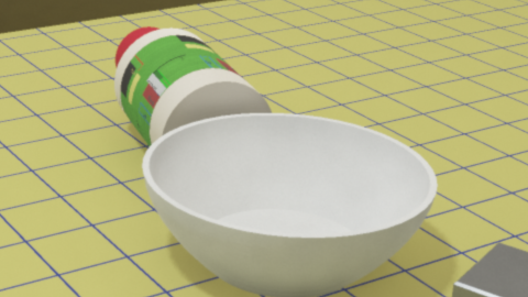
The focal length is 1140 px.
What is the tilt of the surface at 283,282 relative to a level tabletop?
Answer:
Approx. 51°.
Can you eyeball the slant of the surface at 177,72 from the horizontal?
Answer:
Approx. 27°.
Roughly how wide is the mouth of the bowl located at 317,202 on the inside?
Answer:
Approx. 9.6 cm.
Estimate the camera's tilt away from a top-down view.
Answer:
Approx. 66°.
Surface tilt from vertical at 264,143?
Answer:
Approx. 26°.
